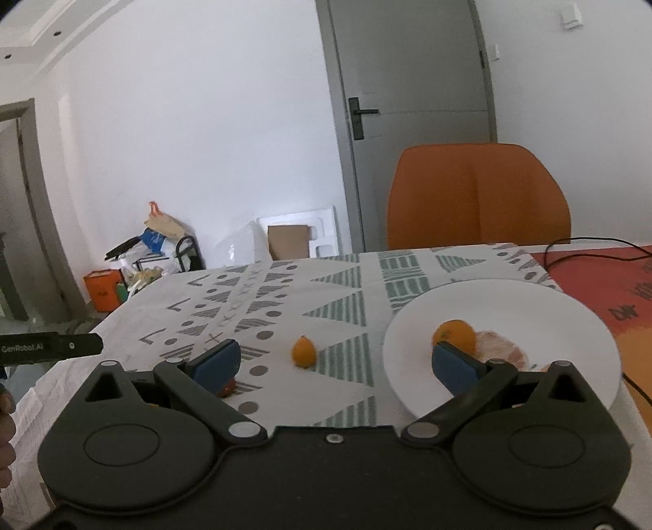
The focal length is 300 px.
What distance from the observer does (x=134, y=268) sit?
1827mm

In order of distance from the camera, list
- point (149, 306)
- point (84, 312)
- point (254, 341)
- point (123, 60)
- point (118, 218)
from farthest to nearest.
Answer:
point (84, 312) → point (118, 218) → point (123, 60) → point (149, 306) → point (254, 341)

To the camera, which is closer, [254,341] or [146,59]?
[254,341]

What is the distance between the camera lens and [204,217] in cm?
179.8

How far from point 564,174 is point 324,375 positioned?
1.157 metres

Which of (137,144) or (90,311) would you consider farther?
(90,311)

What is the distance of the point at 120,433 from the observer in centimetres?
4.5

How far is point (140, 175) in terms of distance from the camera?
1.708 metres

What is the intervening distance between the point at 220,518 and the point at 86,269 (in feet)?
9.712

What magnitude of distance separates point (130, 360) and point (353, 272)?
0.333m

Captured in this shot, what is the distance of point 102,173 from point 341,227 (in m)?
1.851

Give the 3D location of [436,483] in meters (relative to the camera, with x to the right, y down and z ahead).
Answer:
(0.017, 0.037, 0.041)

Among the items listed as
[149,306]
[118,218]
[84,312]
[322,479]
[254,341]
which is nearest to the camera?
[322,479]

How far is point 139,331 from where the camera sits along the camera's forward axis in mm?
369

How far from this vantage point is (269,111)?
1500 mm

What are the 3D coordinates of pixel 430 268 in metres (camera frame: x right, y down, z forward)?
(0.135, -0.002, 0.417)

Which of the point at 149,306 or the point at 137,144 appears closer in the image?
the point at 149,306

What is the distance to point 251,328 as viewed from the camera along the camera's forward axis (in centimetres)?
33.2

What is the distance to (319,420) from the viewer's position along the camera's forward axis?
21.7 centimetres

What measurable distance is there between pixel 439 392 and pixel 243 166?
1.709 meters

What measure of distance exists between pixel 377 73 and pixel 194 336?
1.558m

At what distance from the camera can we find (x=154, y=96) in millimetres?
1481

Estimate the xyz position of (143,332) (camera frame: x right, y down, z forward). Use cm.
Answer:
(-27.4, 9.0, 36.7)
